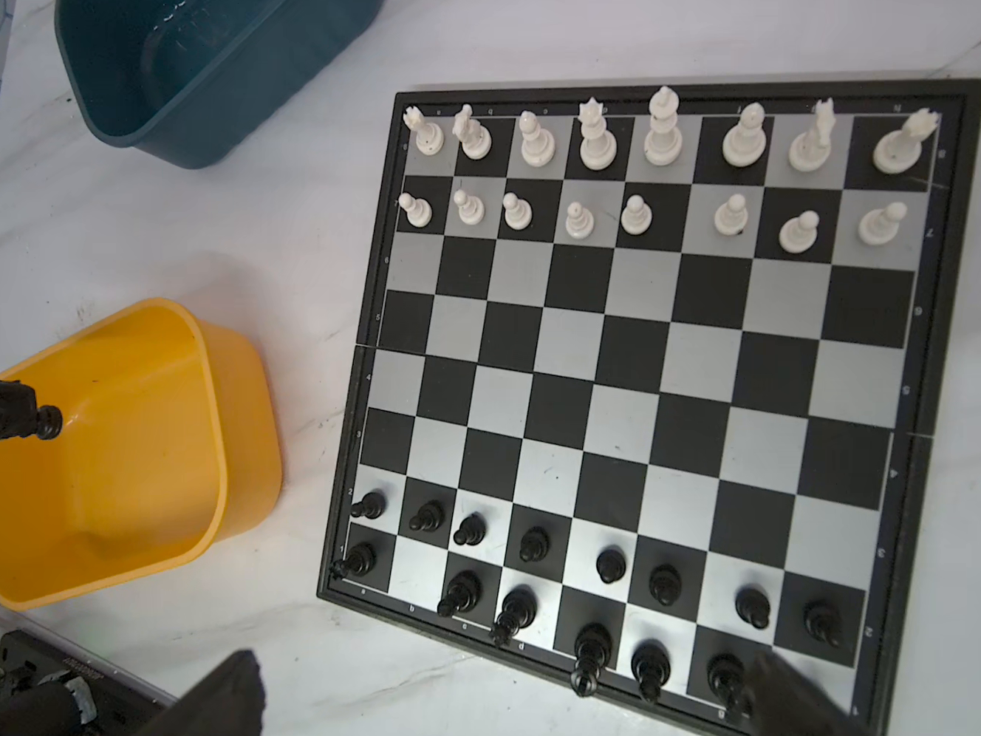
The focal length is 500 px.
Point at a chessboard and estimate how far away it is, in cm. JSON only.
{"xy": [638, 430], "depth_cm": 27.1}
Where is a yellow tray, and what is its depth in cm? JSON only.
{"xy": [97, 507], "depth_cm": 42.1}
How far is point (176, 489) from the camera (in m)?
0.394
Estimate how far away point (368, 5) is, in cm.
34.9
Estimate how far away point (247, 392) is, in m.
0.341
